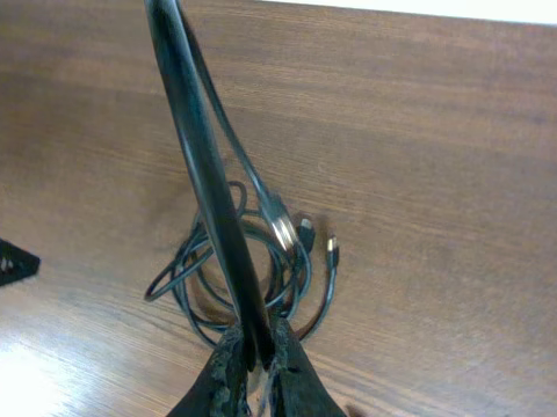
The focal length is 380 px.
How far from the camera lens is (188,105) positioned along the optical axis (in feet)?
0.228

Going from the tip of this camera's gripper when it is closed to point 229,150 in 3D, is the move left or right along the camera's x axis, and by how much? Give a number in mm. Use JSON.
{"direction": "left", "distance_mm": 53}

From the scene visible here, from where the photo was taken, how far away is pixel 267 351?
0.076 meters

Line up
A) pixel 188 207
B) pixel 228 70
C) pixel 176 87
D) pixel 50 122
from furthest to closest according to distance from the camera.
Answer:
1. pixel 50 122
2. pixel 228 70
3. pixel 188 207
4. pixel 176 87

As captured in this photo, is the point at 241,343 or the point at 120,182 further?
the point at 120,182

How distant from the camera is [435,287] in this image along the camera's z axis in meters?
0.368

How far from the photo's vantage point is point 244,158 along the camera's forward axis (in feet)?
1.413

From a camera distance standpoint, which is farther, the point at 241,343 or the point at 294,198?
the point at 294,198

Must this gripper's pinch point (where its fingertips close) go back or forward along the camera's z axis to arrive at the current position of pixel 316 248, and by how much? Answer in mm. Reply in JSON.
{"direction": "forward", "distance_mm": 301}

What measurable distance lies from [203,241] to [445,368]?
0.268 m

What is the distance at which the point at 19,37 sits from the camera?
0.538 meters

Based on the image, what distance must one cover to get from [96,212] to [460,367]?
425mm

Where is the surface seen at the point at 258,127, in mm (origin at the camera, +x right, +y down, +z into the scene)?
(-24, -94, 437)

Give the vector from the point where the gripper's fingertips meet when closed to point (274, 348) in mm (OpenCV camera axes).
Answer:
(4, -6, -18)

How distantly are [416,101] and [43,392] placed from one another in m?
0.528

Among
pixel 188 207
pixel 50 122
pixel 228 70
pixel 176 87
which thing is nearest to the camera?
pixel 176 87

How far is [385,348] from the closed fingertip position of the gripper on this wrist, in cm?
30.7

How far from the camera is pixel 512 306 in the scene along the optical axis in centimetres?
35.4

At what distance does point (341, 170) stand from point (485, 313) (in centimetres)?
19.2

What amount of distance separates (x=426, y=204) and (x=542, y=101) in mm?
155

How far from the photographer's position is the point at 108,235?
1.447 feet

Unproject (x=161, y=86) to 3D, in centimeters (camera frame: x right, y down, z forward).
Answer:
(-15.0, -15.7, 47.3)

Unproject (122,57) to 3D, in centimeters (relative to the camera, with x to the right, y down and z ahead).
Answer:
(-21.1, -20.4, 49.4)

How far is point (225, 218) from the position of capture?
7.6 cm

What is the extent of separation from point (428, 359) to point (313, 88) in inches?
12.06

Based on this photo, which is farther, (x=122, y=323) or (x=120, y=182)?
(x=120, y=182)

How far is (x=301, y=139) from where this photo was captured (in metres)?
0.424
